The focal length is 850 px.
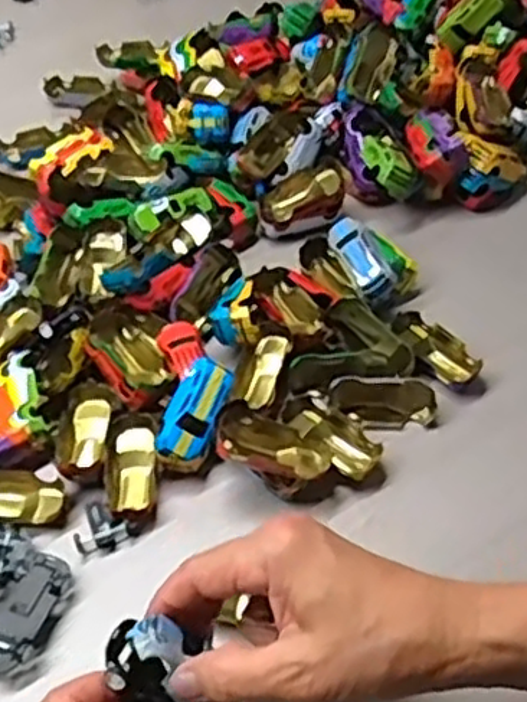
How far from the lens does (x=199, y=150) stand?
2.175 ft

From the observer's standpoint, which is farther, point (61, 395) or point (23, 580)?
point (61, 395)

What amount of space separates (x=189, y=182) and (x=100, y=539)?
0.30m

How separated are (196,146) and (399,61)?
0.18m

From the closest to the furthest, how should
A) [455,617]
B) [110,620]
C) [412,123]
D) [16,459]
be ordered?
[455,617]
[110,620]
[16,459]
[412,123]

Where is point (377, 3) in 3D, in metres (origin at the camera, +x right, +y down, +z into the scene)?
(0.099, -0.299, 0.738)

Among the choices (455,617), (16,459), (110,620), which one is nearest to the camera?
(455,617)

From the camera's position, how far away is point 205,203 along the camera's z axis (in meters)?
0.63

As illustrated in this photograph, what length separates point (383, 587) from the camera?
33.7 cm

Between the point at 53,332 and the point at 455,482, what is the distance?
0.862 ft

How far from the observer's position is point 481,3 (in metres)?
0.68

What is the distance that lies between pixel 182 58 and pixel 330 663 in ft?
1.81

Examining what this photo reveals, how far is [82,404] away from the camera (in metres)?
0.54

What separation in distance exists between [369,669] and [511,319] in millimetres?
320

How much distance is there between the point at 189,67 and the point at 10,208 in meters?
0.19

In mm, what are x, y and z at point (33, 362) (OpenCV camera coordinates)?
(-145, 8, 544)

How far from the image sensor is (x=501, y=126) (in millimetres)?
662

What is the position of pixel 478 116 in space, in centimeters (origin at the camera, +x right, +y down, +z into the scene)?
(17.2, -18.7, 67.8)

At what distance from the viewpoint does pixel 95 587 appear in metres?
0.47

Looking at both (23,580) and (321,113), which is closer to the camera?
(23,580)

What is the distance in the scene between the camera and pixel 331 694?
0.32 m

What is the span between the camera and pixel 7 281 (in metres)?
0.59
